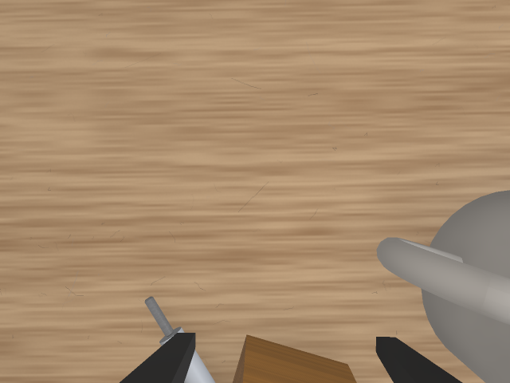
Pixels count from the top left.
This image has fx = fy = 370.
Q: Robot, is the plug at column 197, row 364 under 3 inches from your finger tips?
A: Yes.
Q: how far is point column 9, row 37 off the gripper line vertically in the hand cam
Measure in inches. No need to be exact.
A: up: 5
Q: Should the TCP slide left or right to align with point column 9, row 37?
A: left
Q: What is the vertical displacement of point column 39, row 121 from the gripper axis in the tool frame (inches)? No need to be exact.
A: up: 3
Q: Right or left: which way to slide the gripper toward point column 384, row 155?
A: right
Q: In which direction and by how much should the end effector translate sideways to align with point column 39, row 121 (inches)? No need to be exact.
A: left: 4
